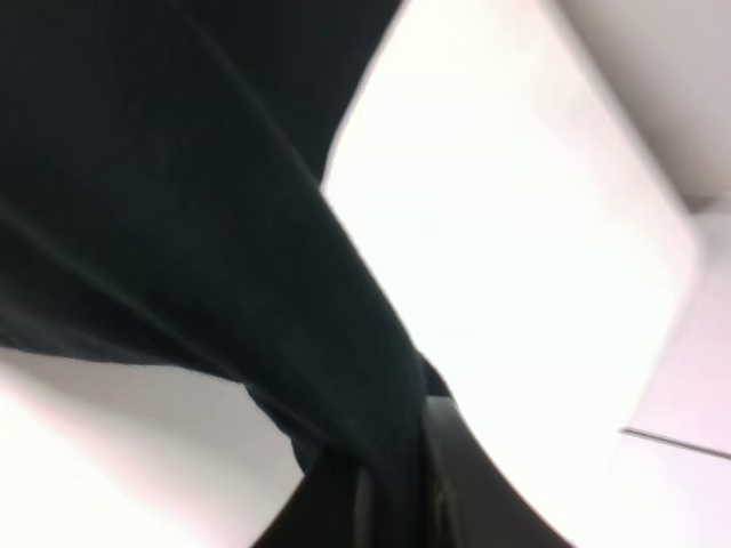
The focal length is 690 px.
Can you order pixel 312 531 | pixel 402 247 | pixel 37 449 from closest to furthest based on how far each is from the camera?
pixel 312 531 < pixel 37 449 < pixel 402 247

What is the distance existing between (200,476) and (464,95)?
0.831 ft

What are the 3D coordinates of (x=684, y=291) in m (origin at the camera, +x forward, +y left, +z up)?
(0.536, -0.242, -0.013)

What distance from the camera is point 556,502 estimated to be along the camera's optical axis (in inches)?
18.21

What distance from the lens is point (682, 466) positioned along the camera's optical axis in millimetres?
503

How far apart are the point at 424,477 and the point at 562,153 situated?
385mm

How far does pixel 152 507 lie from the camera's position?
0.315 m

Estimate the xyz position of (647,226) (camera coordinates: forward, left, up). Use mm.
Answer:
(508, -202, 35)

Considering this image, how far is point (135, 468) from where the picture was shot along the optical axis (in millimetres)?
311

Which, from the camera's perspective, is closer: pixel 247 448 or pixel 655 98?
pixel 247 448

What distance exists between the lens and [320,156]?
1.139ft

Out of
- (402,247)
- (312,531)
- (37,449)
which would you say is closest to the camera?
(312,531)

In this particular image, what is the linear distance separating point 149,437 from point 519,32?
0.313 m

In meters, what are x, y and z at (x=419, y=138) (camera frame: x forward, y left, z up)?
(0.392, -0.029, 0.077)

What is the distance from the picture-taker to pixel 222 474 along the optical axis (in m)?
0.333

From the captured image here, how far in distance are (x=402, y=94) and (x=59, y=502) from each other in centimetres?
26.0

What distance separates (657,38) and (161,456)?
40.0cm

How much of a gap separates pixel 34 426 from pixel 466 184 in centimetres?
25.9

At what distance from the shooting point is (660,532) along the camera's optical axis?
0.502m

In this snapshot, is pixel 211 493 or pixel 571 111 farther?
pixel 571 111

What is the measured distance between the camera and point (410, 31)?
38.3 centimetres

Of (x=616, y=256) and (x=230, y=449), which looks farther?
(x=616, y=256)

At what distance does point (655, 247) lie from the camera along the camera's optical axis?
0.514 meters
